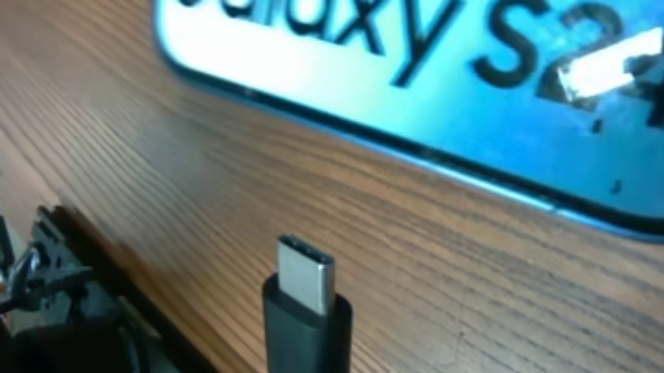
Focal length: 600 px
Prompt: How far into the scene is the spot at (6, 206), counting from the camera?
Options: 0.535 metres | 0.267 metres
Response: 0.535 metres

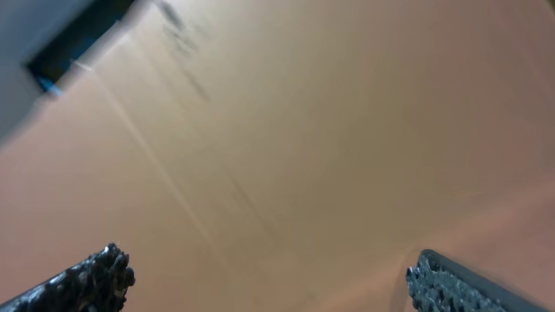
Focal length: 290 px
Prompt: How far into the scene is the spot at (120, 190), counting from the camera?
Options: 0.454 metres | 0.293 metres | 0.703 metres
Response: 0.703 metres

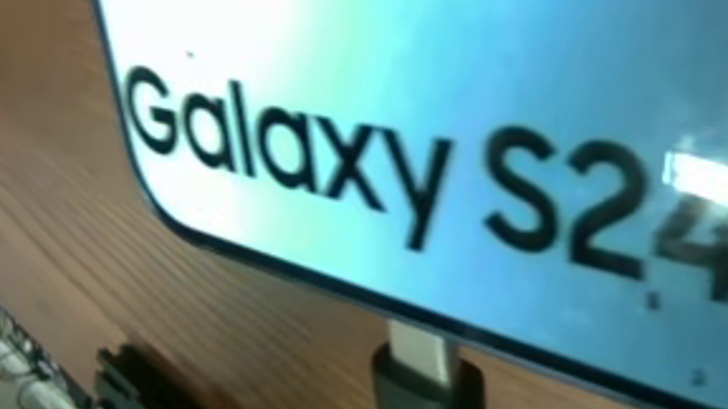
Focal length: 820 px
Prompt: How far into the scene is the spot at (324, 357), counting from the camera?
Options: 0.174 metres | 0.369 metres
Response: 0.369 metres

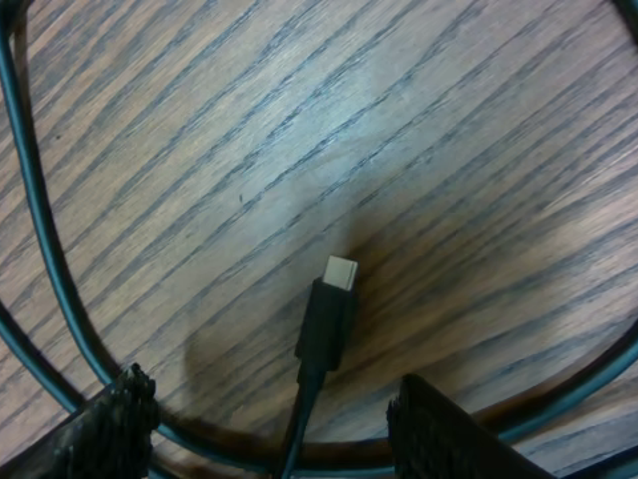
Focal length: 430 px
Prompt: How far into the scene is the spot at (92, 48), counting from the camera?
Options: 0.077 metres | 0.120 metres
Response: 0.120 metres

